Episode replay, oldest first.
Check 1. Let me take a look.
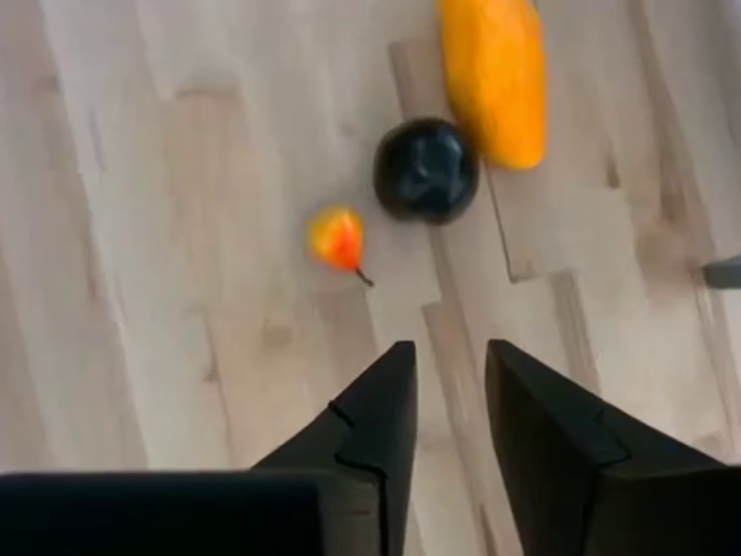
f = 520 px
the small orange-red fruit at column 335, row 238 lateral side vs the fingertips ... Left.
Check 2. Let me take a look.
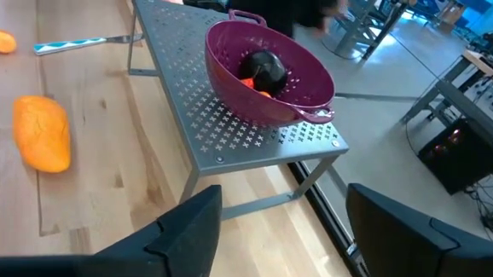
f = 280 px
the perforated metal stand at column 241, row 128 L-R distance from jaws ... Left by 1.5 in.
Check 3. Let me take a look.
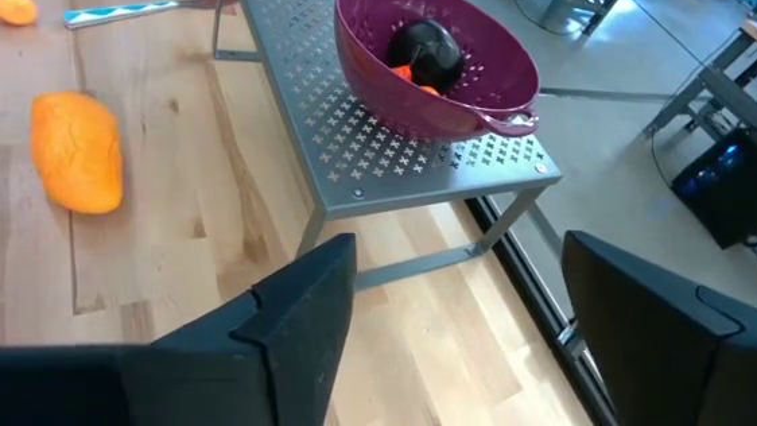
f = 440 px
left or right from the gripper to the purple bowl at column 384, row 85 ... Left.
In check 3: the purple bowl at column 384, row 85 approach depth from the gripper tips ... 6.4 in.
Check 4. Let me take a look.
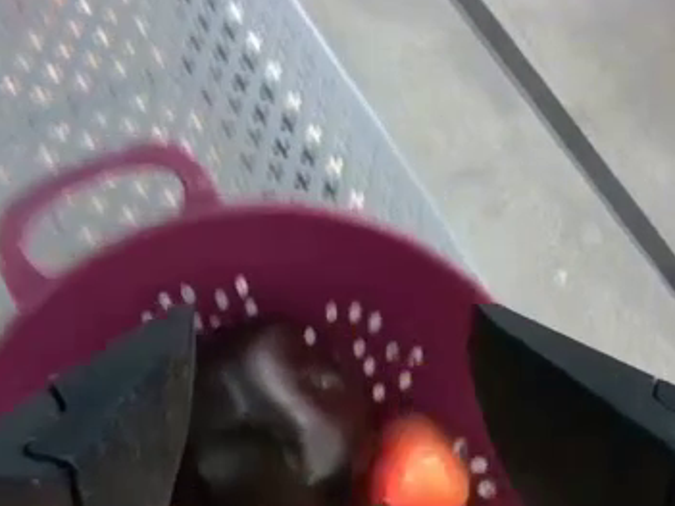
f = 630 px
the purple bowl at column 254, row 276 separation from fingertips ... 2.2 in.
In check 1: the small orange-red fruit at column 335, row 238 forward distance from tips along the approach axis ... 6.4 in.
